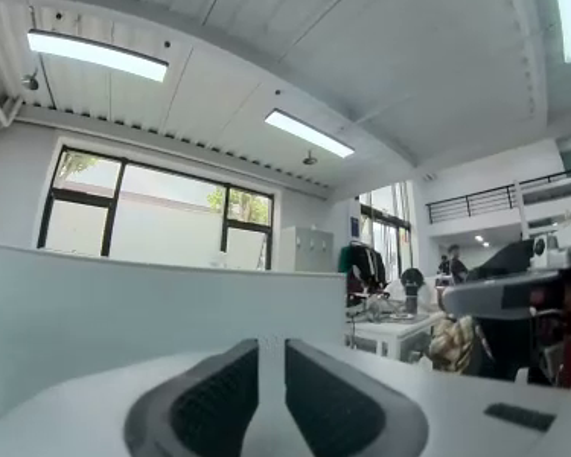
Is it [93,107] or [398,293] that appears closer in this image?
[398,293]

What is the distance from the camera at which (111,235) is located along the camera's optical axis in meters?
2.506

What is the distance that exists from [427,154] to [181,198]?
12.261 ft

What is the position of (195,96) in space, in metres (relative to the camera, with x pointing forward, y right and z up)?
(2.158, -0.949, 1.421)

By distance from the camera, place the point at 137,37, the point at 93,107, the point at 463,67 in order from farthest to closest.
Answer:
the point at 93,107 → the point at 463,67 → the point at 137,37

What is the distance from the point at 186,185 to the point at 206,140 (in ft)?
2.428

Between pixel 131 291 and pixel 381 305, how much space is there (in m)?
1.539

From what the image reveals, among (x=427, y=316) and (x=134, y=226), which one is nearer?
(x=427, y=316)

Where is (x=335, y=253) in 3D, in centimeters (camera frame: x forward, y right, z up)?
(460.1, 102.1, -50.9)

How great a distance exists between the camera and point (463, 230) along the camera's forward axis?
6.096 meters

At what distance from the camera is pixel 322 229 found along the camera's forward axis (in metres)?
4.463

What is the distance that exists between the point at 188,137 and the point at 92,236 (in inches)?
71.98

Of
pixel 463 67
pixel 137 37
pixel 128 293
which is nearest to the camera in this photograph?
pixel 128 293

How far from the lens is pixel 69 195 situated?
220.9cm

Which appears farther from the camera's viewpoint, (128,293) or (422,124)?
(422,124)

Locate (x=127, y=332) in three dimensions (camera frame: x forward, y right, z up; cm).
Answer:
(15.3, -12.8, -8.6)

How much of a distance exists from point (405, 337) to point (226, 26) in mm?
2421

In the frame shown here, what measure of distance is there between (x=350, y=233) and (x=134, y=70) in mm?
4648

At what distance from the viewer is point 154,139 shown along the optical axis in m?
2.700

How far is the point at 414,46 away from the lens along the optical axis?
1.496 metres

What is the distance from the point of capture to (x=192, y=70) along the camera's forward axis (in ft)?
5.957

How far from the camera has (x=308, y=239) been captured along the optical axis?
11.979 ft

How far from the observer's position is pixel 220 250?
3.409 m
